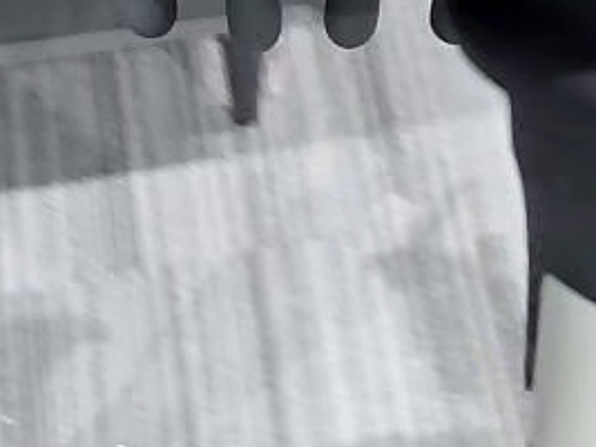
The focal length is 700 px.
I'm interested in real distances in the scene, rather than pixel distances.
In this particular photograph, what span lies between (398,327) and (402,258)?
0.197ft

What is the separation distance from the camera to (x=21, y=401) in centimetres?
58.2

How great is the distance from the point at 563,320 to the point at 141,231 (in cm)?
55.4

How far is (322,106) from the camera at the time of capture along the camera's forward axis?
637 millimetres

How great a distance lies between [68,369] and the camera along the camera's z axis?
58.7 centimetres

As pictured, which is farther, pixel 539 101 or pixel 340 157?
pixel 340 157

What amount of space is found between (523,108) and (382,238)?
1.799 feet

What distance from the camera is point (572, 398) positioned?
0.279 ft

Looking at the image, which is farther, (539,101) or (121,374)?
(121,374)

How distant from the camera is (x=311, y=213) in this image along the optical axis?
2.029 ft

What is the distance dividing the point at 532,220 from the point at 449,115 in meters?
0.580

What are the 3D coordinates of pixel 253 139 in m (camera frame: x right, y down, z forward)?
(-0.040, -0.076, 0.630)

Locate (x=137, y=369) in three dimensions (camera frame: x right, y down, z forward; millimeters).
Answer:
(-130, 118, 589)

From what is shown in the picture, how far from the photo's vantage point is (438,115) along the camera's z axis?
0.641 meters

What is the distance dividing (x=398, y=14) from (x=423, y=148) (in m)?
0.136

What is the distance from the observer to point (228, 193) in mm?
620

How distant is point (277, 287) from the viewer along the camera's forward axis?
60.5cm

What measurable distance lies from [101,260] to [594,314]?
564 millimetres

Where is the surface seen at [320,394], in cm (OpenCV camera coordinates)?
(1.9, 14.1, 58.8)

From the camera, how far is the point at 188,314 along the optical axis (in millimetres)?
598
